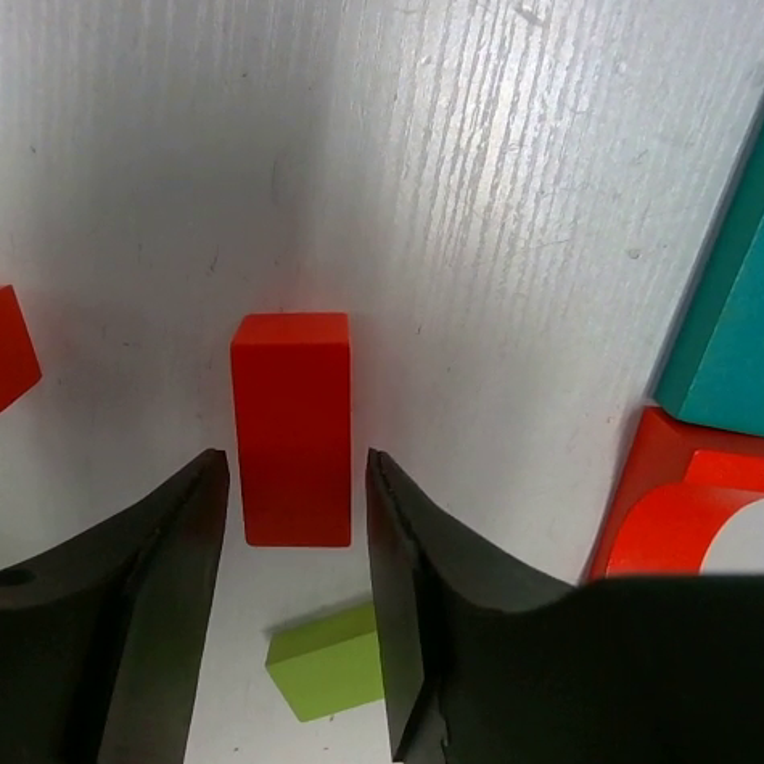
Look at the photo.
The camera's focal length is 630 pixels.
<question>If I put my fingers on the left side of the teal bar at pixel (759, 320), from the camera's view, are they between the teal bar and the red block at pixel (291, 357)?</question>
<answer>yes</answer>
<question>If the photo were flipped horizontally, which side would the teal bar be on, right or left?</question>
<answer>left</answer>
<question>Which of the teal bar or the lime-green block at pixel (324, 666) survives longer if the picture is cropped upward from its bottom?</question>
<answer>the teal bar</answer>
